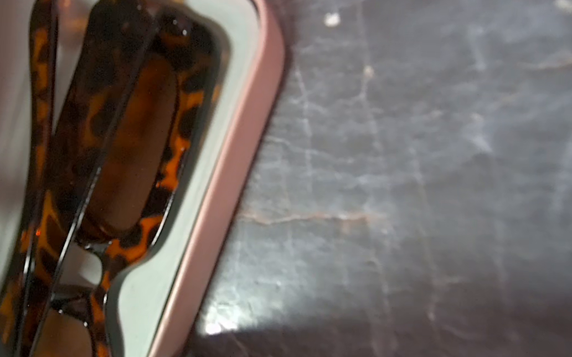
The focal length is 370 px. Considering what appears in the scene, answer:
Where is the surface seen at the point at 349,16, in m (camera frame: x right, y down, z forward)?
(0.013, -0.033, 0.088)

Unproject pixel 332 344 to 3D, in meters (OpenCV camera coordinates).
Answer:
(0.009, 0.034, 0.089)

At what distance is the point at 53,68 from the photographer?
8.9cm

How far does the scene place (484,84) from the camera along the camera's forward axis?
82mm

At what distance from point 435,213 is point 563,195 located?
0.02 meters

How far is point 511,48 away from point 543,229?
1.21 inches

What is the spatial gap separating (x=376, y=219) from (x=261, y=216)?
2.5cm

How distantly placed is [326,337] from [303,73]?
5.6 cm

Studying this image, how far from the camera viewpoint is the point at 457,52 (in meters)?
0.08

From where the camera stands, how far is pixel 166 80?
0.290ft

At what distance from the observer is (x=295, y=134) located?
0.299 ft

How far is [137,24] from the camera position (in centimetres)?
8.6

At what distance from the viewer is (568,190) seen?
79mm

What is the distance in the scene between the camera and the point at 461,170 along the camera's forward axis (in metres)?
0.08

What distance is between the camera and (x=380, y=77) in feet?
0.28

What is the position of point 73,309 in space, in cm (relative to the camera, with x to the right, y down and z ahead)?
(-5.8, 3.4, 9.3)

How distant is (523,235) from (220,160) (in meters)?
0.06
